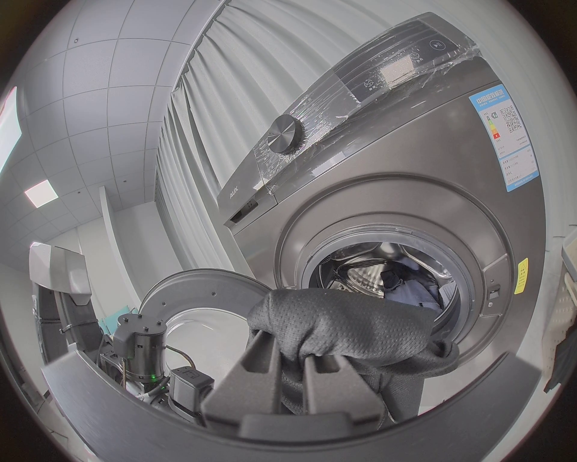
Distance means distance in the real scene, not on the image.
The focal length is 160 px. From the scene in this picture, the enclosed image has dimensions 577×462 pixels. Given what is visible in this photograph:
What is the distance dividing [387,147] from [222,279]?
0.365 metres

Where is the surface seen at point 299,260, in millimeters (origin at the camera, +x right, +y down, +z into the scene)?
(20, 61, 308)

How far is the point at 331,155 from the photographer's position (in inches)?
7.41

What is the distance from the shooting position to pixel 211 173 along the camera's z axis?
1.236 meters

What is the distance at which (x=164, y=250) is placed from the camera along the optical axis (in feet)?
10.244

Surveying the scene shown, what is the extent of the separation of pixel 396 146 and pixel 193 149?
1619 mm

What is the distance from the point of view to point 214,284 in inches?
12.04

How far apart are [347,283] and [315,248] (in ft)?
1.404

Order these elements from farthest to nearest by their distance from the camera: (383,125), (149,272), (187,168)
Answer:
1. (149,272)
2. (187,168)
3. (383,125)

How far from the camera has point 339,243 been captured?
9.17 inches

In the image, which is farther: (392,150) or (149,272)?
(149,272)

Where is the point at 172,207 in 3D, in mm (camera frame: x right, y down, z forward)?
(-1713, -340, 1948)

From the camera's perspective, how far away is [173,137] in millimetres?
1343

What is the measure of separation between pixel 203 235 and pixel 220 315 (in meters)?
1.388

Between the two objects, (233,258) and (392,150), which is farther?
(233,258)

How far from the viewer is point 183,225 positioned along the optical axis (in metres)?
1.808

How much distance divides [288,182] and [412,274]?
49.9 cm

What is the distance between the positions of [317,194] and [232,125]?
112.4cm

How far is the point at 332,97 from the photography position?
0.512 feet

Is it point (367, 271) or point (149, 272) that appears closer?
point (367, 271)

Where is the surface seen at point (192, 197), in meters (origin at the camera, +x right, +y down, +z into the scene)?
(-0.949, -0.318, 1.360)

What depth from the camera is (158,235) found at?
123.08 inches

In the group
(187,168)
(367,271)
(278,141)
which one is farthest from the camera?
(187,168)
